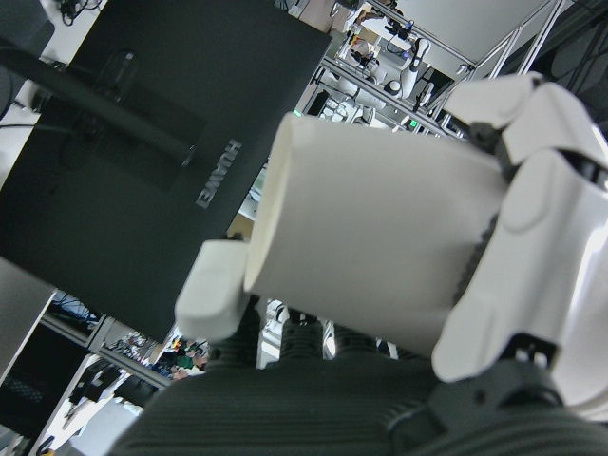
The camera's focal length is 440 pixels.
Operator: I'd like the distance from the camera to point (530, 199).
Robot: 8.2 cm
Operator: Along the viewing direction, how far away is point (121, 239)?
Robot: 63.7 cm
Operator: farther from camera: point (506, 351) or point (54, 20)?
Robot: Point (54, 20)
